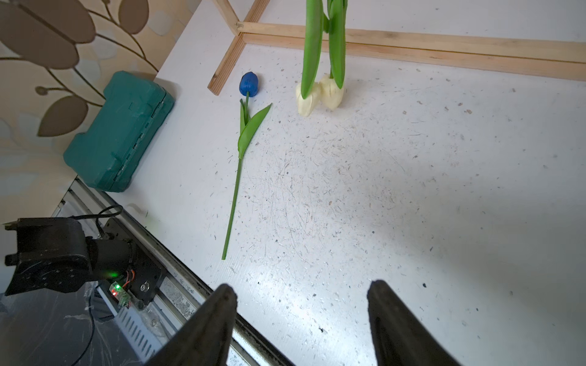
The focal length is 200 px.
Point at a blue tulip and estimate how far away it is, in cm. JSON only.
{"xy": [249, 83], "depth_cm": 39.0}
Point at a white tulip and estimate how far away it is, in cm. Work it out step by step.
Position in the image: (332, 94)
Endpoints: (318, 83), (341, 101)
Apparent span = sqrt((341 - 318)^2 + (101 - 83)^2) = 29 px
Actual span ≈ 4.2 cm
Depth = focal length * actual span / apparent span = 200 * 4.2 / 29 = 29.0 cm
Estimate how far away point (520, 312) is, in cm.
20.7
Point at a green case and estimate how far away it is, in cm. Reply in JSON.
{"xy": [104, 151], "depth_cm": 43.6}
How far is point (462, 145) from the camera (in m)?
0.27
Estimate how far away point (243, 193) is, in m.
0.36
